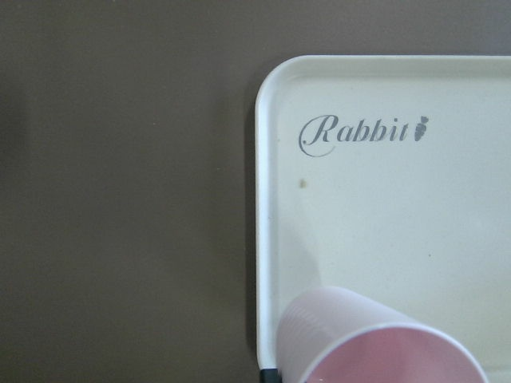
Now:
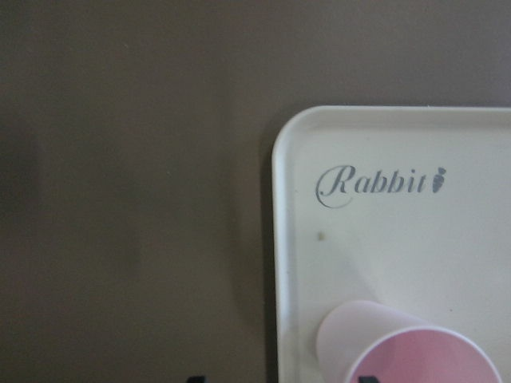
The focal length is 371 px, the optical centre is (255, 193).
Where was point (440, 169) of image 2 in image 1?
[422, 118]
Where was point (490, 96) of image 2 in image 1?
[475, 45]
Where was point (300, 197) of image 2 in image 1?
[283, 146]
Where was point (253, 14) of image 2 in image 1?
out of view
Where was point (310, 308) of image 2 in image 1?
[293, 253]
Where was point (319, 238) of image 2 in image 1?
[301, 186]
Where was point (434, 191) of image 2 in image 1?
[416, 140]
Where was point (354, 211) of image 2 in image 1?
[336, 160]
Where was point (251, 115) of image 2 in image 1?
[235, 64]
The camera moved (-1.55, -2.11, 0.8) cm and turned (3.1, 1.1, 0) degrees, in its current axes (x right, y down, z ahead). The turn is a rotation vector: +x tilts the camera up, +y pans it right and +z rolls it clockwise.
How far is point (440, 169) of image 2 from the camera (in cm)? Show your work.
Match in image 1: (422, 118)
Lens distortion: small
Without the rotation = (422, 118) rotated by (-3.1, -1.1, 0) degrees = (412, 139)
Parallax in y = 139 - 169 = -30 px
Pixels from centre = 139 - 193 = -54 px
Depth = (focal length * move down - pixels from centre * move ahead) / parallax = (371 * (-2.11) - (-54) * 0.8) / (-30) = (-782.81 - (-43.2)) / (-30) = -739.61 / (-30) = 24.7 cm
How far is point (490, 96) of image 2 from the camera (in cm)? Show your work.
Match in image 1: (475, 45)
Lens distortion: small
Without the rotation = (475, 45) rotated by (-3.1, -1.1, 0) degrees = (461, 69)
Parallax in x = 461 - 490 = -29 px
Pixels from centre = 461 - 255 = 206 px
Depth = (focal length * move right - pixels from centre * move ahead) / parallax = (371 * (-1.55) - 206 * 0.8) / (-29) = (-575.05 - 164.8) / (-29) = -739.85 / (-29) = 25.5 cm
